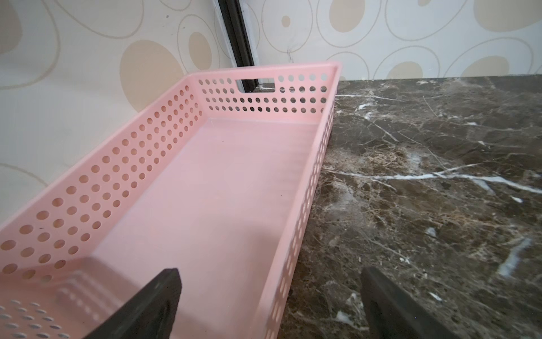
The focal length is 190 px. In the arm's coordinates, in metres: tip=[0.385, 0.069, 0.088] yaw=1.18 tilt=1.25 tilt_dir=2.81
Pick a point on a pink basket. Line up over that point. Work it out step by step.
Pink basket: pixel (190, 193)
Spot straight below the gripper: (269, 277)
Offset right in the image ≈ -0.115 m
Offset up in the image ≈ 0.121 m
Image right, in the arm's axes = (cos(yaw), sin(yaw)) = (cos(1.18), sin(1.18)) = (0.381, 0.925)
Image up, in the arm's axes = (-sin(yaw), cos(yaw)) = (-0.925, 0.381)
Move = offset right × image right + offset up × image up = -0.115 × (0.381, 0.925) + 0.121 × (-0.925, 0.381) = (-0.156, -0.060) m
New position = tip + move = (0.385, 0.069) + (-0.156, -0.060) = (0.229, 0.009) m
Distance to move = √((-0.156)² + (-0.060)²) = 0.167 m
Lined up to begin with (within 0.02 m)? 0.167 ≥ 0.02, so no
